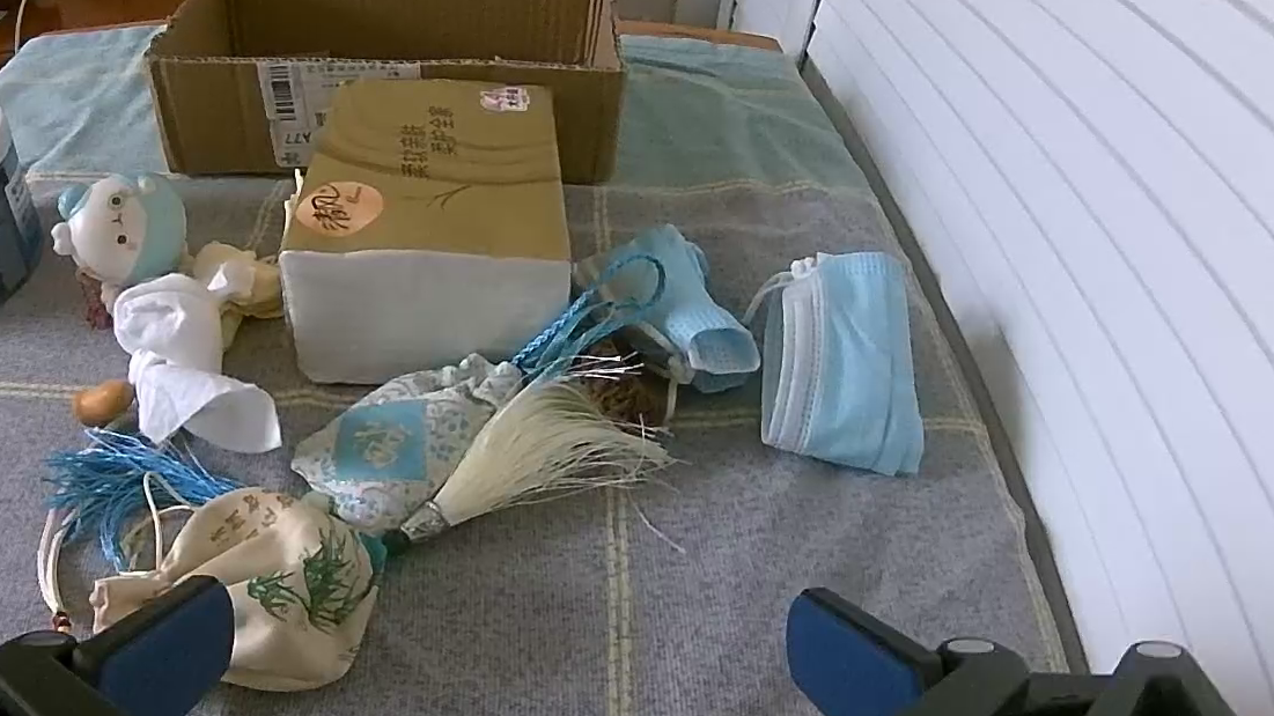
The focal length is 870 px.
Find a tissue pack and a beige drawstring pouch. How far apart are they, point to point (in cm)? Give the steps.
Tissue pack: pixel (428, 223), depth ≈ 27.8 cm
Beige drawstring pouch: pixel (278, 570), depth ≈ 21.7 cm
Gap in the image plane ≈ 10.7 cm
Depth gap = 27.8 - 21.7 = 6.1 cm
Straight-line distance = √(gap in the image plane² + depth gap²) = √(10.7² + 6.1²) = 12.3 cm
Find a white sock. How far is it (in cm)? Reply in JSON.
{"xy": [185, 351], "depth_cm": 27.5}
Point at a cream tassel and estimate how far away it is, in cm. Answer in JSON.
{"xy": [520, 452], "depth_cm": 26.6}
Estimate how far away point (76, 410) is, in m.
0.28
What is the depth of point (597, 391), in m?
0.28
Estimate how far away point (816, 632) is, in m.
0.12
